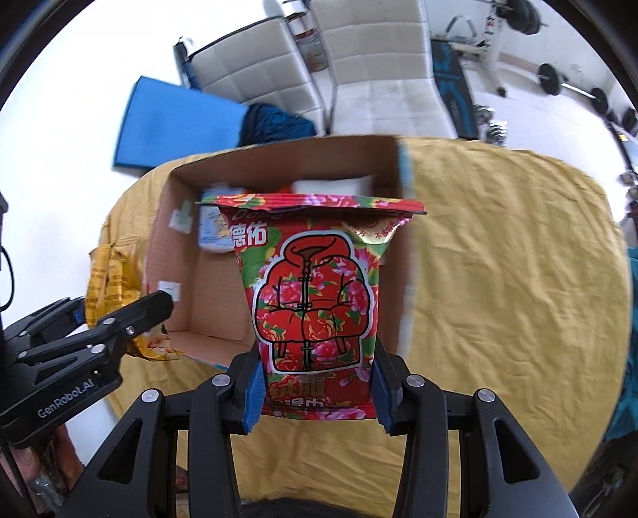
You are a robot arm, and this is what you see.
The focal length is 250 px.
- Point to any box, then give the depth in m. If it isn't there, say not visible.
- (184, 255), 0.360 m
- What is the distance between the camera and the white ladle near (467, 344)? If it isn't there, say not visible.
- not visible
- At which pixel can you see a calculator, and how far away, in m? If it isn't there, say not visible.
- not visible
- I'd like to know which is nearer the camera: pixel (139, 301) or pixel (174, 171).
- pixel (139, 301)
